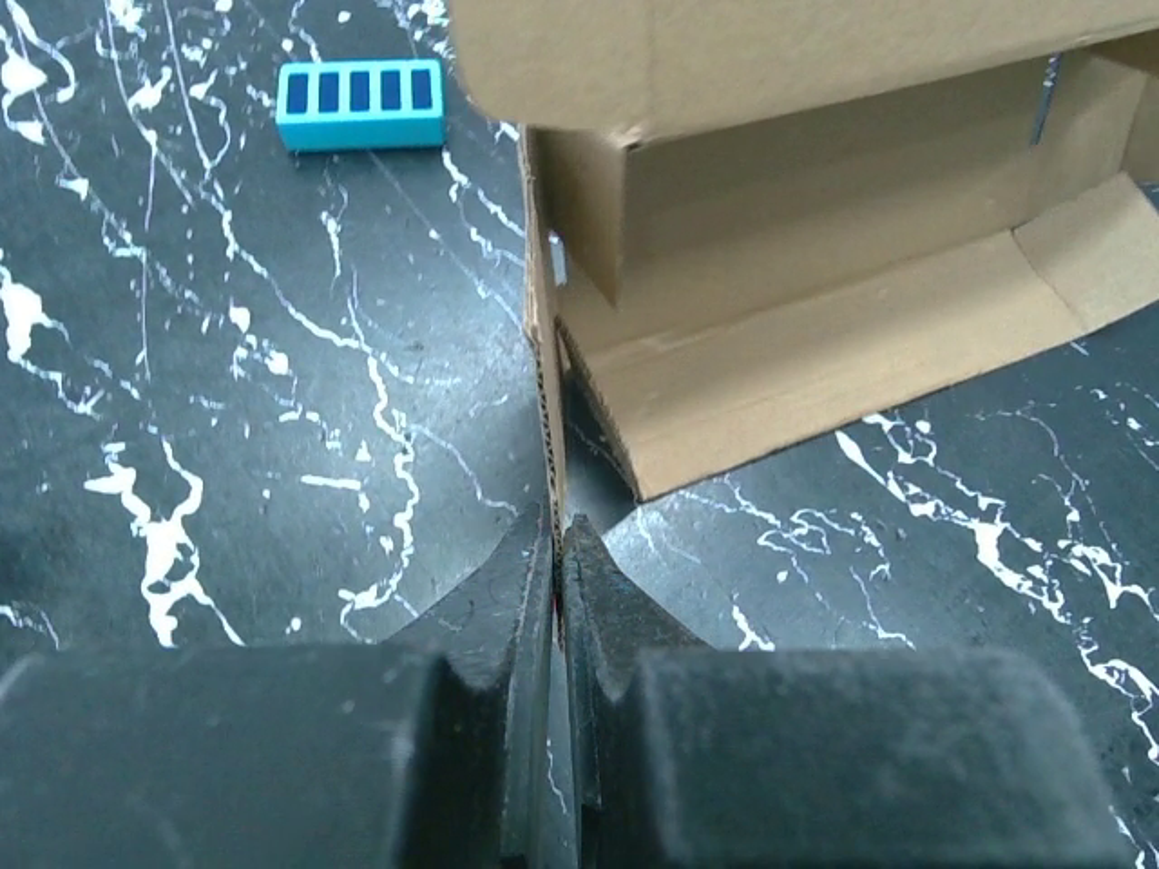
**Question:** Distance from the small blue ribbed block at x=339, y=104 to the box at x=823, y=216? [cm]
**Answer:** Close to 17.0 cm.

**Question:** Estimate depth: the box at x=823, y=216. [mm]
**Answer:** 222 mm, roughly.

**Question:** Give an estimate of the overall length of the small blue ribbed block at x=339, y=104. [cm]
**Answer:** 5.7 cm, roughly.

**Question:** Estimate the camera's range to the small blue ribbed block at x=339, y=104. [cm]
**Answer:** 24.8 cm or so.

